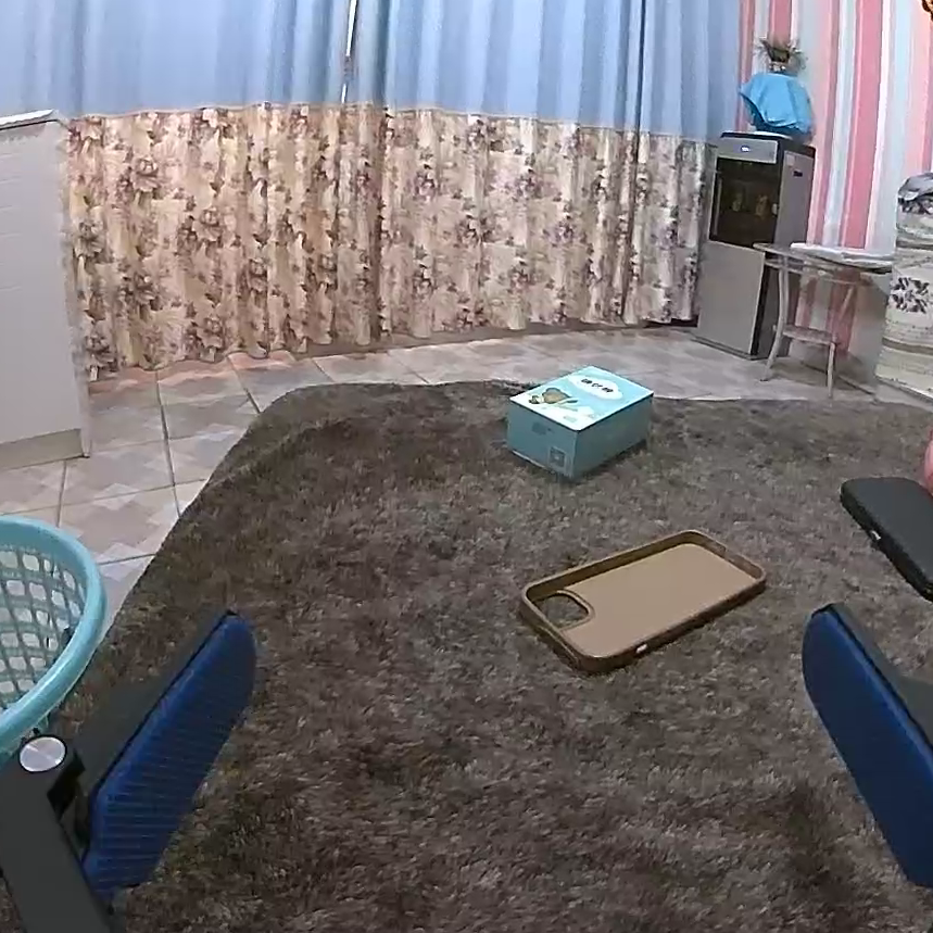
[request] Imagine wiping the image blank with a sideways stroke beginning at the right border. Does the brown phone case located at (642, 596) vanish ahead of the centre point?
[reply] Yes
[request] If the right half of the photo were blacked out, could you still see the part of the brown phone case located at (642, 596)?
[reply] No
